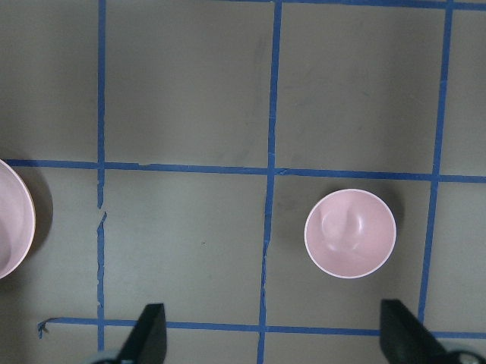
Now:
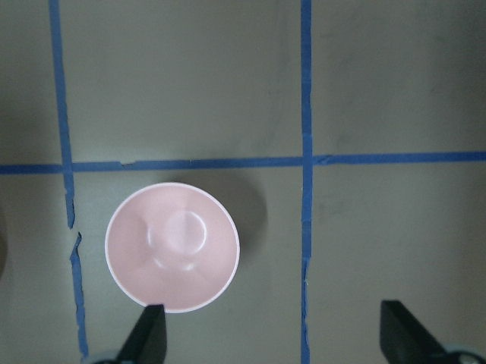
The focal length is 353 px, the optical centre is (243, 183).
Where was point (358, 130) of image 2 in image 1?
[306, 153]
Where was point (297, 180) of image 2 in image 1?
[262, 184]
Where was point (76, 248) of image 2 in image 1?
[102, 223]
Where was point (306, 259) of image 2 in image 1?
[266, 242]
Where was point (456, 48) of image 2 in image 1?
[376, 101]
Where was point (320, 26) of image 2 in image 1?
[283, 80]
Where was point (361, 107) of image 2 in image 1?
[310, 137]
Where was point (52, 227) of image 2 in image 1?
[86, 207]
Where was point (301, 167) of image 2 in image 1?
[266, 175]
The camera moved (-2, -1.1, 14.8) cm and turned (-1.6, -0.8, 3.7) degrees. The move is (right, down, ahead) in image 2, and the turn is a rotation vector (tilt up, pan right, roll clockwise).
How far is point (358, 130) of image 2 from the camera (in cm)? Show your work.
In image 1: (306, 153)
Lens distortion: small
Without the rotation = (306, 153) rotated by (1.6, 0.8, -3.7) degrees = (309, 139)
Parallax in x = 309 − 358 = -49 px
Pixels from centre = 309 − 243 = 66 px
Depth = (focal length × move right − pixels from centre × move ahead) / parallax = (353 × (-2) − 66 × 14.8) / (-49) = (-706 − 976.8) / (-49) = -1682.8 / (-49) = 34.3 cm
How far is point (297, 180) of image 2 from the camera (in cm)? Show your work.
In image 1: (262, 184)
Lens distortion: small
Without the rotation = (262, 184) rotated by (1.6, 0.8, -3.7) degrees = (267, 173)
Parallax in x = 267 − 297 = -30 px
Pixels from centre = 267 − 243 = 24 px
Depth = (focal length × move right − pixels from centre × move ahead) / parallax = (353 × (-2) − 24 × 14.8) / (-30) = (-706 − 355.2) / (-30) = -1061.2 / (-30) = 35.4 cm
